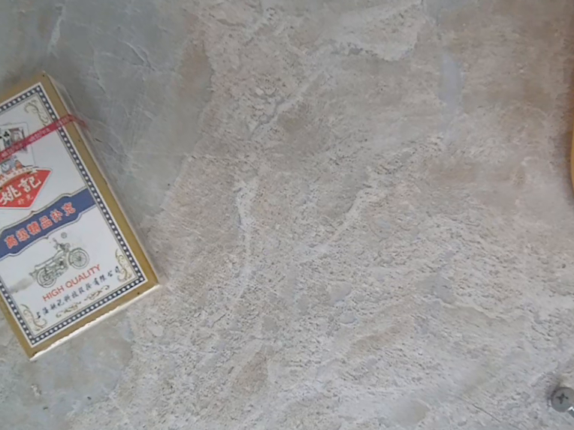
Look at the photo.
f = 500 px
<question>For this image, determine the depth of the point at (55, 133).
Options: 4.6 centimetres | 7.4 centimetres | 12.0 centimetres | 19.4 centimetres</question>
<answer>19.4 centimetres</answer>
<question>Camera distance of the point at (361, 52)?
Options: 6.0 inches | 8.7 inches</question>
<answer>8.7 inches</answer>
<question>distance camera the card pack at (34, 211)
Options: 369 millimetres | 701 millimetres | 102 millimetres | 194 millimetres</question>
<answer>194 millimetres</answer>
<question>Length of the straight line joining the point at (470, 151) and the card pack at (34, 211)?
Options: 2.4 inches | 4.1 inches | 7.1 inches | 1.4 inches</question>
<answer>7.1 inches</answer>
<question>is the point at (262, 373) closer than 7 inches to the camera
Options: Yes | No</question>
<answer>No</answer>
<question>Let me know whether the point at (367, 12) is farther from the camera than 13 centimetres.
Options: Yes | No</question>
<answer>Yes</answer>
